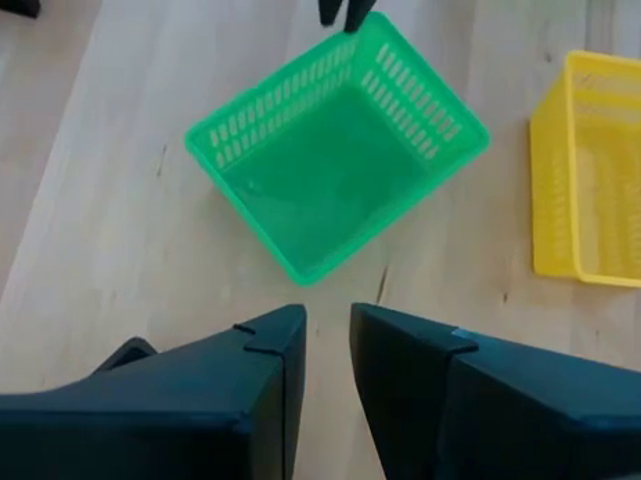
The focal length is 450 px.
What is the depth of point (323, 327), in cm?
29.2
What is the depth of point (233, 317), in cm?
28.6
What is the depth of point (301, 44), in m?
0.342
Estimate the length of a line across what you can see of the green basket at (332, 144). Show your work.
Physical size ≈ 11.3 cm
Edge pixels: (281, 69), (398, 216)
Size in the image = sqrt((398 - 281)^2 + (216 - 69)^2) = 188 px
